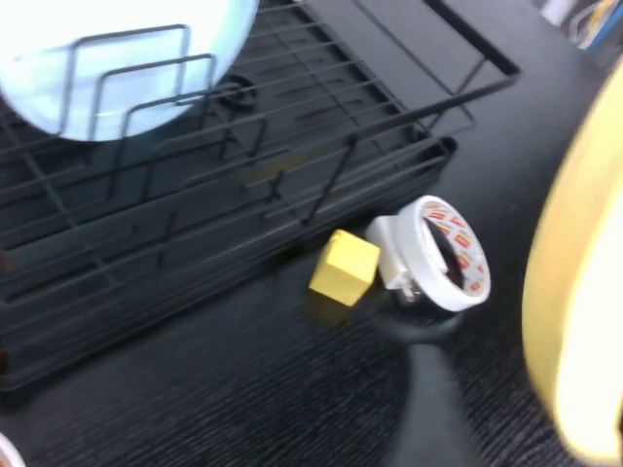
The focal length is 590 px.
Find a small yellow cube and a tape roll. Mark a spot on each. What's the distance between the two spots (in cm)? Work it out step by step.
Small yellow cube: at (343, 266), depth ~ 42.9 cm
Tape roll: at (442, 255), depth ~ 51.0 cm
Offset in the image plane ~ 9.1 cm
Depth offset = 51.0 - 42.9 = 8.1 cm
Total distance = sqrt(offset in the image plane**2 + depth offset**2) = sqrt(9.1**2 + 8.1**2) = 12.2 cm
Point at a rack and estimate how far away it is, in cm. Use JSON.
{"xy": [292, 147], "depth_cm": 53.7}
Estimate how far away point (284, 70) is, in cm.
60.8
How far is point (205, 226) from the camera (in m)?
0.443
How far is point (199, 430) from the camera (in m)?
0.351
